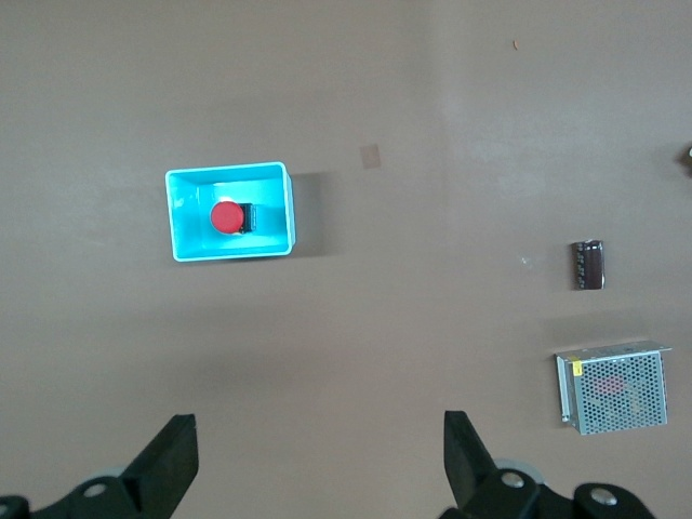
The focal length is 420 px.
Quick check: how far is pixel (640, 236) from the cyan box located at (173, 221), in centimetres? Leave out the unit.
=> 59.6
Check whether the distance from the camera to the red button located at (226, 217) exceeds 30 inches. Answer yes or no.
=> No
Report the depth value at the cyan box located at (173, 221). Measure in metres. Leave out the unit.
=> 0.504
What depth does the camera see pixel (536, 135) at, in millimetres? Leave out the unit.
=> 540
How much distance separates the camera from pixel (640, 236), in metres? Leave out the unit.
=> 0.545
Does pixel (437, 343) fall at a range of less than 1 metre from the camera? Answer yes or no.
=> Yes
